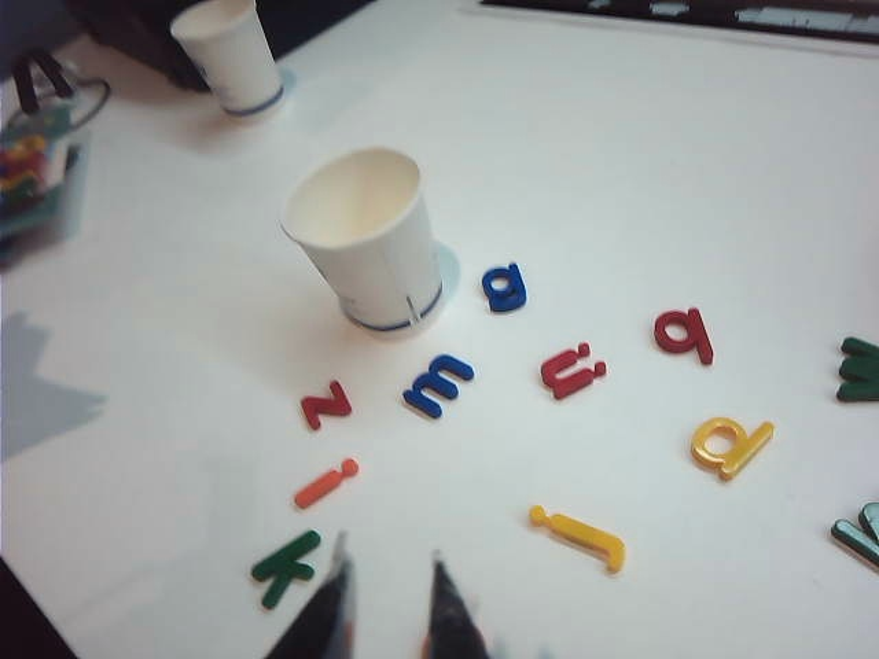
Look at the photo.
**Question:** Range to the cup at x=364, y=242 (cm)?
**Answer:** 27.7 cm from the camera.

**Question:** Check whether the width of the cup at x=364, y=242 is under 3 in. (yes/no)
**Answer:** Yes.

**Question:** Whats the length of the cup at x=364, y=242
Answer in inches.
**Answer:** Best guess, 3.7 in.

